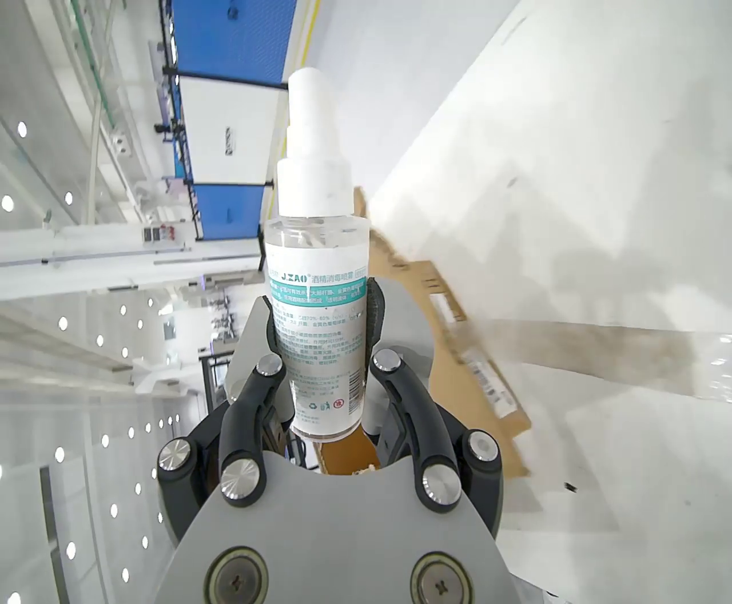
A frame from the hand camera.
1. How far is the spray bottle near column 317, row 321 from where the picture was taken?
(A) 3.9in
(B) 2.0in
(A) 3.9in
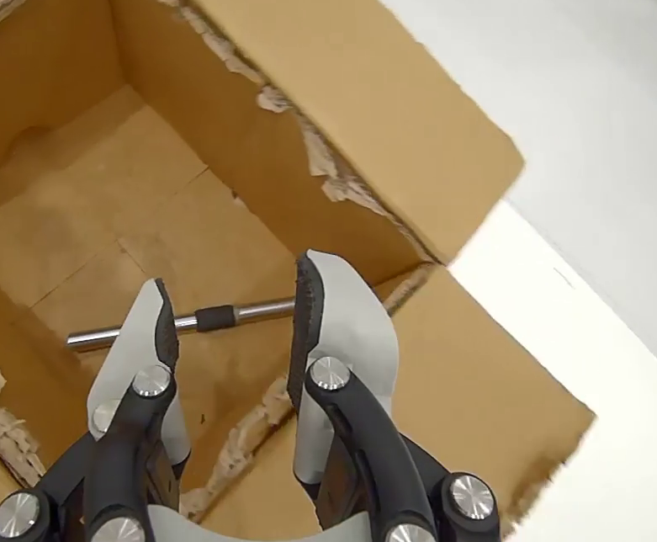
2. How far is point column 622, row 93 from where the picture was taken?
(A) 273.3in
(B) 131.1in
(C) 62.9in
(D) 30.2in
(C) 62.9in
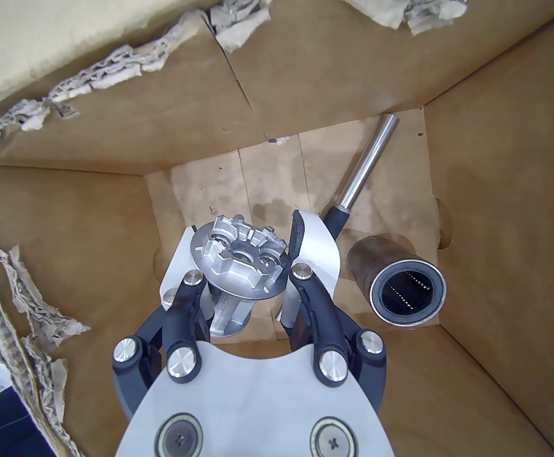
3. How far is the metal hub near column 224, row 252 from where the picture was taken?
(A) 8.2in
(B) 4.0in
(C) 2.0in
(B) 4.0in
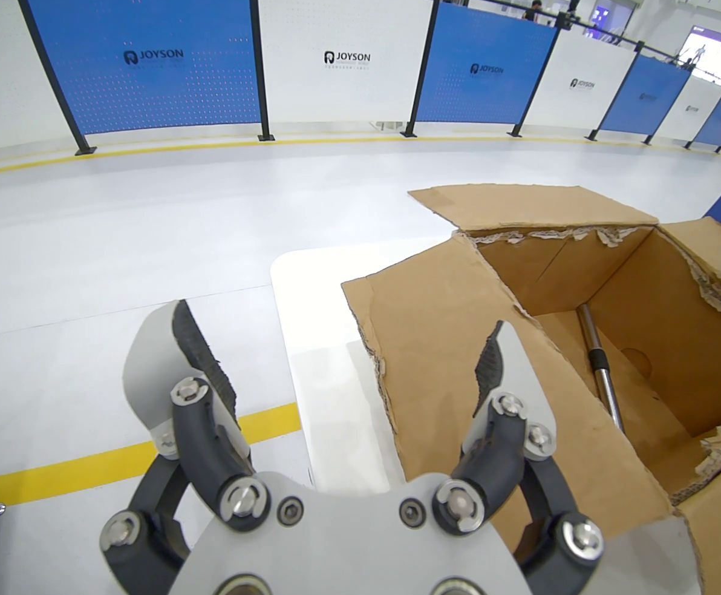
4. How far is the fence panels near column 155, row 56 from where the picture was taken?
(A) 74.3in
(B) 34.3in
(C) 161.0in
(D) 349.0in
(A) 74.3in
